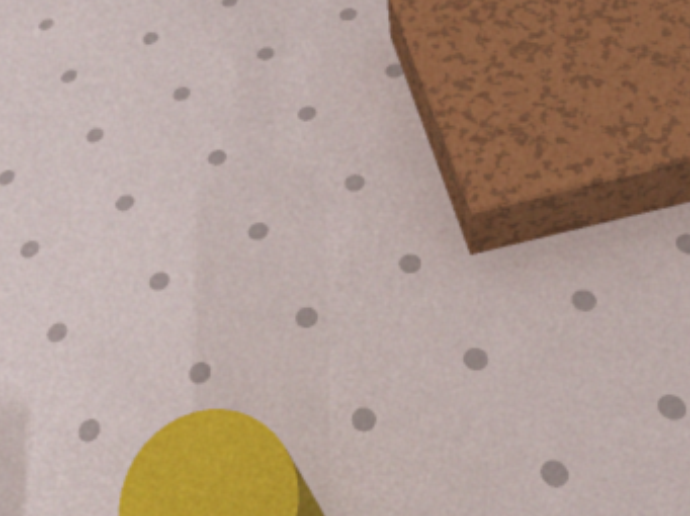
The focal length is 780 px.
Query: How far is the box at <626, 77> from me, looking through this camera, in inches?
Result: 8.1in
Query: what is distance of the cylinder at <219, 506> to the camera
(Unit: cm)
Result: 13.7cm
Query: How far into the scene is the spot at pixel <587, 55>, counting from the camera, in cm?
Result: 21.1cm
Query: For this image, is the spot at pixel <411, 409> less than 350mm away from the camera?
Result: yes
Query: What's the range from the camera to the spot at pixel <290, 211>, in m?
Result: 0.223m
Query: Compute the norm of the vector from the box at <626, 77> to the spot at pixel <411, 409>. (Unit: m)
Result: 0.101m
